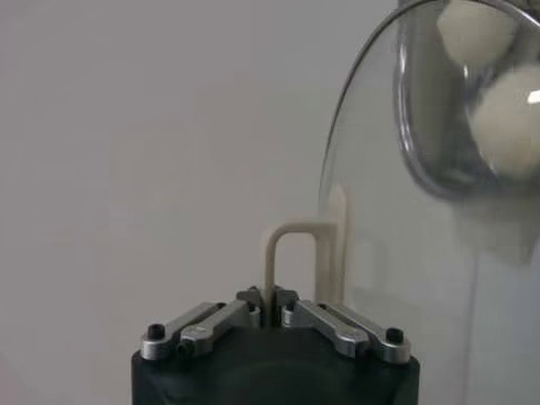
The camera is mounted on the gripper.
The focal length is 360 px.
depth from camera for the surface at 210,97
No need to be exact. Looks like 568 mm.
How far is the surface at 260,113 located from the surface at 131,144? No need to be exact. approx 212 mm
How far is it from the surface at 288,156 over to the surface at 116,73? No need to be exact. Just about 301 mm.
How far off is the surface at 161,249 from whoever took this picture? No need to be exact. Approximately 591 mm.
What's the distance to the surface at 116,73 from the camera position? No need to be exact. 553 mm.
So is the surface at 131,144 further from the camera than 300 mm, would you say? yes
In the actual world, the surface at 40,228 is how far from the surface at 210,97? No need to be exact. They're about 355 mm apart.
